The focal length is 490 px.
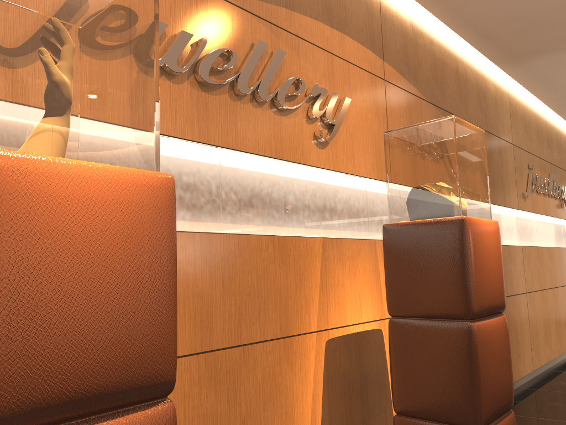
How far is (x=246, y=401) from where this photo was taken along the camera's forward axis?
7.37 ft

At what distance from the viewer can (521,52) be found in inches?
190

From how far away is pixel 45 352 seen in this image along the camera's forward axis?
2.78 feet

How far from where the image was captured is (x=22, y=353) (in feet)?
2.69

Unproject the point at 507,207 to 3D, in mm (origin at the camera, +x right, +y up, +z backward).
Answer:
(2380, 56, -5204)

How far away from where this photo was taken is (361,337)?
297 cm

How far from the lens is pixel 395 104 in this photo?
3.59 metres

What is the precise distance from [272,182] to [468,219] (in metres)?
0.98

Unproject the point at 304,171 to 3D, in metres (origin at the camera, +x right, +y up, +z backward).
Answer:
(0.12, 0.23, -2.74)

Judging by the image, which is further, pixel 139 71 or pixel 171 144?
pixel 171 144

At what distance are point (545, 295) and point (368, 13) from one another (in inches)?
168

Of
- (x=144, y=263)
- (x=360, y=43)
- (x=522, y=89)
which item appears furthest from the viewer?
(x=522, y=89)

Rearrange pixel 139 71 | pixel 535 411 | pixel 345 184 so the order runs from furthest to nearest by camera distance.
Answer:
pixel 535 411
pixel 345 184
pixel 139 71

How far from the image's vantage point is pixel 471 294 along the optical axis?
7.46 ft

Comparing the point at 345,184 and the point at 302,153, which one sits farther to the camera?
the point at 345,184

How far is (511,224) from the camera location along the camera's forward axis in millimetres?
5253

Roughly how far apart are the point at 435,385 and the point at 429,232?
73 centimetres

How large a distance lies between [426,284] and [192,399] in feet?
4.01

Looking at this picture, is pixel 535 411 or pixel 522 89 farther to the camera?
pixel 522 89

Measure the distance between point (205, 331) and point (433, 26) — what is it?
3.43m

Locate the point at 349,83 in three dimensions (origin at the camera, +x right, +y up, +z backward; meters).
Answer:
(0.43, 0.83, -3.16)

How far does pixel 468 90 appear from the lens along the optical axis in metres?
4.72

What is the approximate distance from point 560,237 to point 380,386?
16.1 ft
